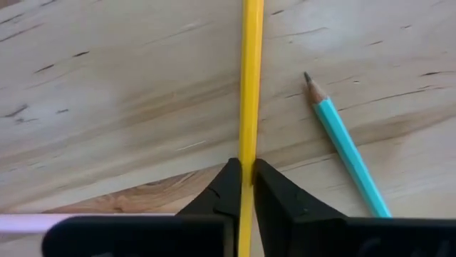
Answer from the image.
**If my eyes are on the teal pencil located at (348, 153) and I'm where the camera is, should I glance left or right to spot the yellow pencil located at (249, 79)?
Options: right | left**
left

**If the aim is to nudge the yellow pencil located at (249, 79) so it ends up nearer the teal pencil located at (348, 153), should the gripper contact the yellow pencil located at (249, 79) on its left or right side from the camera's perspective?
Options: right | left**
left

